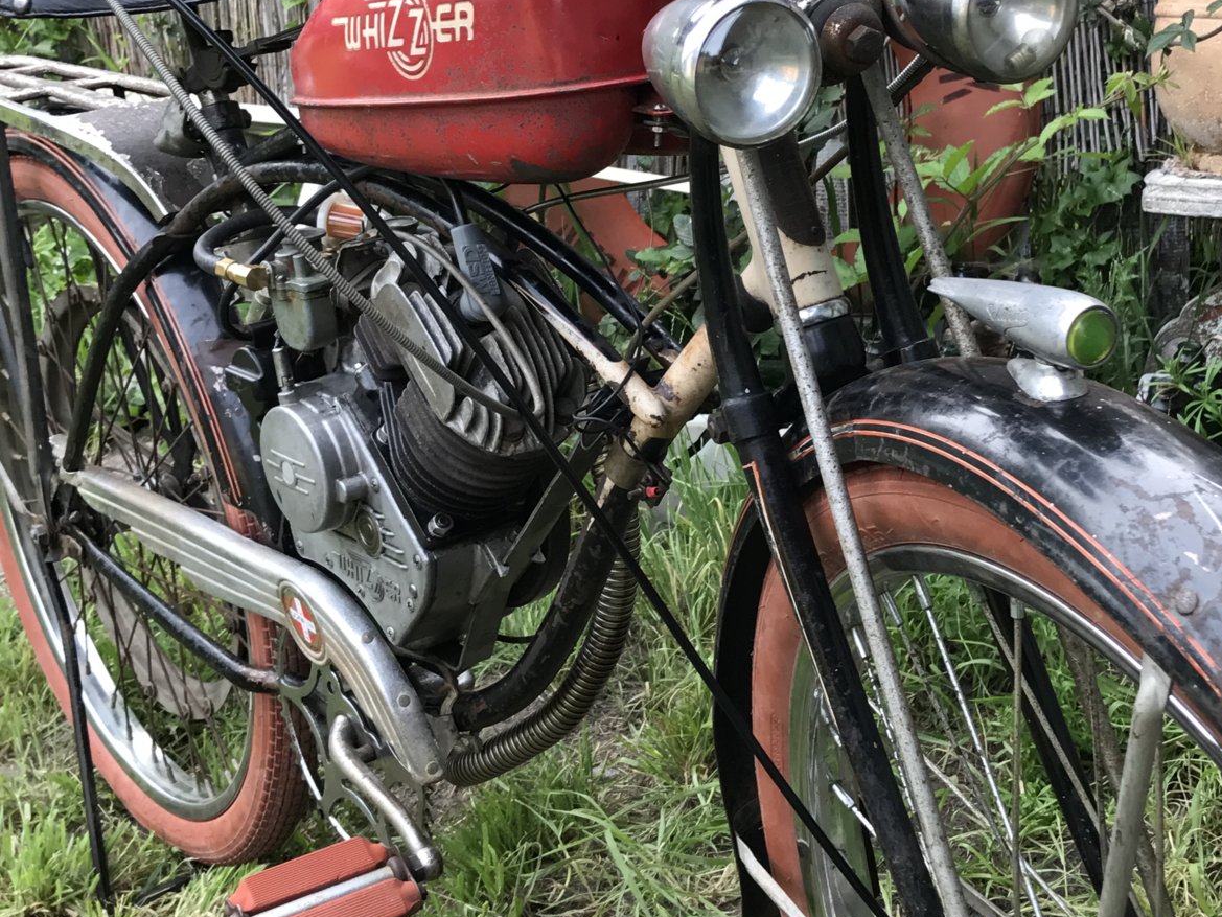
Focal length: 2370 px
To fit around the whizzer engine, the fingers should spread 0.19 m.
